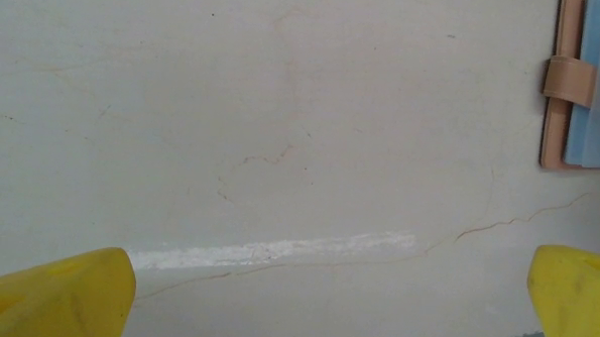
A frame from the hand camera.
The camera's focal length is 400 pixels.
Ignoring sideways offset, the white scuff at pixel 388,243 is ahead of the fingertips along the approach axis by 3.1 inches.
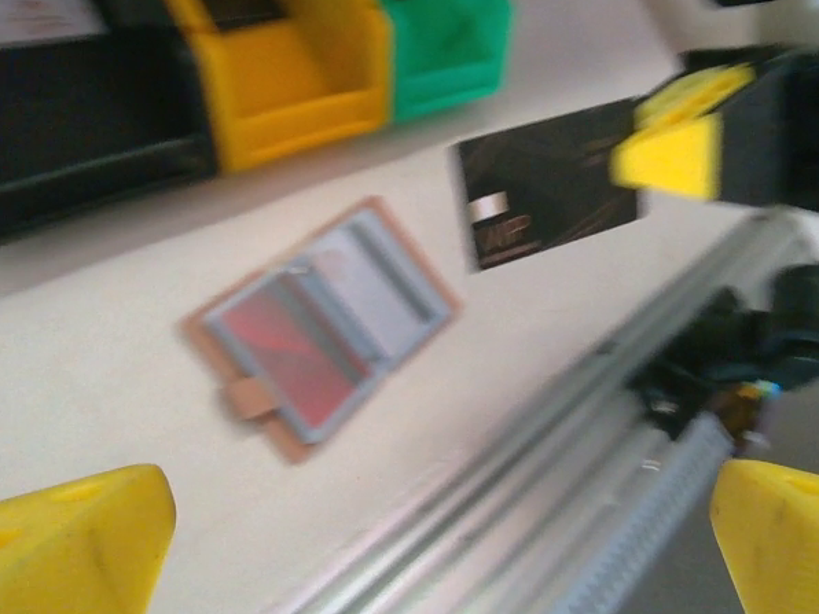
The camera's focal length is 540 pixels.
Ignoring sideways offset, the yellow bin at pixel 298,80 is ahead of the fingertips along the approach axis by 13.3 inches.
